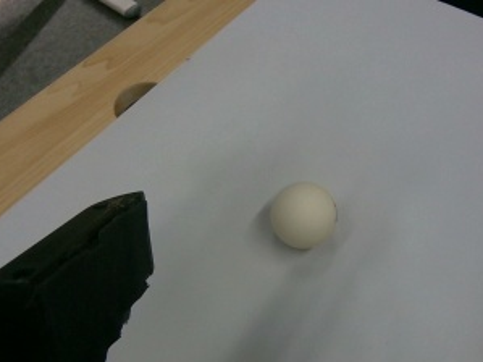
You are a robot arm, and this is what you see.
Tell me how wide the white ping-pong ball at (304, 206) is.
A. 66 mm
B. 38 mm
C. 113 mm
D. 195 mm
B.
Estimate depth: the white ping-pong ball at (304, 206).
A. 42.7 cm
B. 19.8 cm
B.
